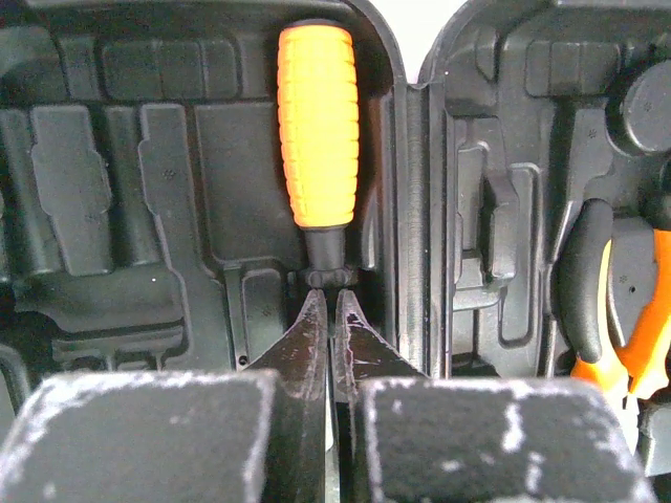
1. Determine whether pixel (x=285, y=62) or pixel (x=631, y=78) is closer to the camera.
It's pixel (x=285, y=62).
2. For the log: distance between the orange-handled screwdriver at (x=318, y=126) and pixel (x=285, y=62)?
Just about 19 millimeters.
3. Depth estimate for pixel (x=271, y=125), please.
Pixel (x=271, y=125) sits about 126 millimeters away.
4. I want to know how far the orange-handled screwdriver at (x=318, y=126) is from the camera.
The depth is 116 millimeters.
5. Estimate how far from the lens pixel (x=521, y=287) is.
161 millimeters from the camera.
